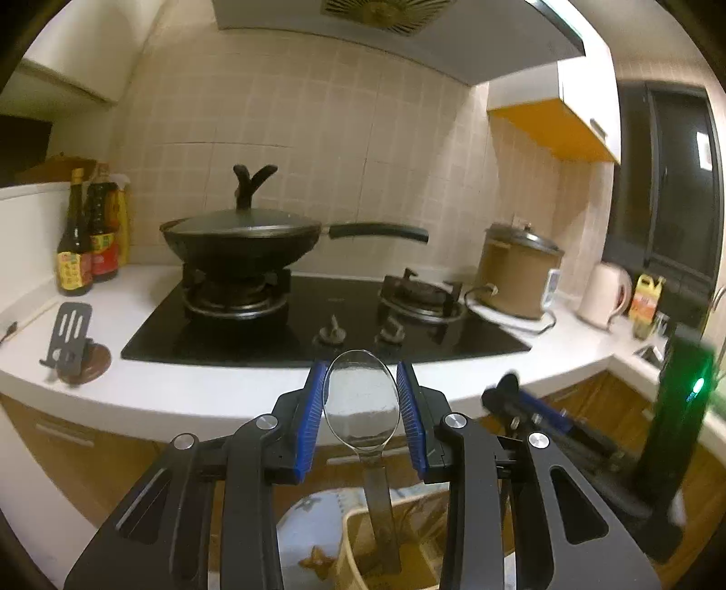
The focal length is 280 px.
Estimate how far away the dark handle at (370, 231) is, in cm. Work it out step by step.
True span ≈ 17.1 cm
Edge pixels: (328, 229), (428, 234)
Apparent span = √((428 − 328)² + (234 − 229)²) = 100 px
Depth = focal length × true span / apparent span = 280 × 17.1 / 100 = 47.9 cm
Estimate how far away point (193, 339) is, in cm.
34.2
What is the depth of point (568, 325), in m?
0.73
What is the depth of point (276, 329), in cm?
42.3
